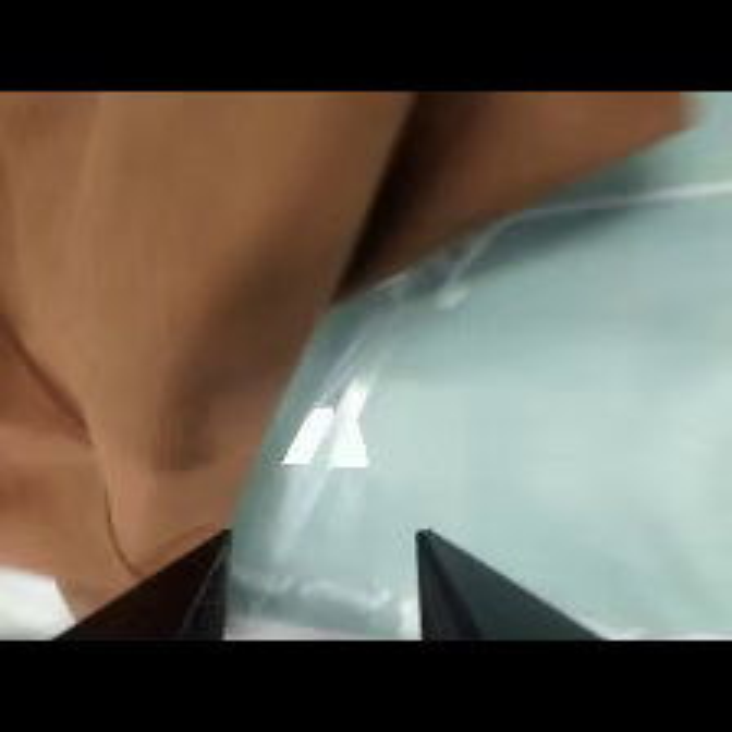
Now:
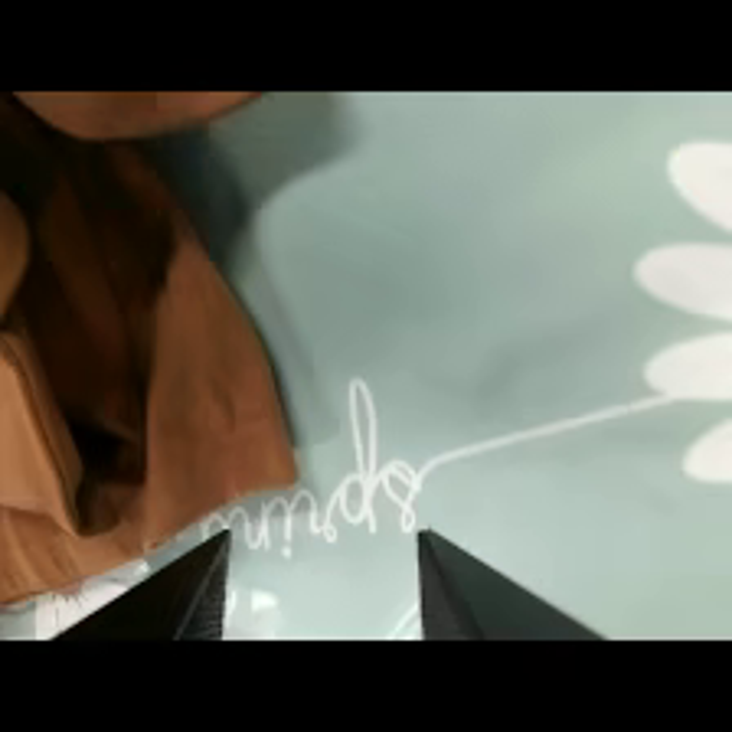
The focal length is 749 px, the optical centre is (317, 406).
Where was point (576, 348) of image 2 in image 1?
out of view
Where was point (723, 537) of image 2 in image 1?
out of view
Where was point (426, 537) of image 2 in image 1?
on the gripper
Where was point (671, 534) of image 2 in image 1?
out of view
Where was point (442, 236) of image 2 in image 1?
out of view
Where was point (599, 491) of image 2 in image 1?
[694, 288]
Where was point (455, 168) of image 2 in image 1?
out of view
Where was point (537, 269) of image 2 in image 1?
out of view
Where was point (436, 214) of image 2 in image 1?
out of view
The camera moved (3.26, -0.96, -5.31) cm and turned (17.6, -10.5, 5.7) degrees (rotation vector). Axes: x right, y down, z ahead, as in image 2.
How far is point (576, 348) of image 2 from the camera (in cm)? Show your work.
Match in image 1: out of view, so can't triangulate
Estimated depth ≈ 18.4 cm
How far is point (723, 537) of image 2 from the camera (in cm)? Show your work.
Match in image 1: out of view, so can't triangulate
Estimated depth ≈ 18.2 cm
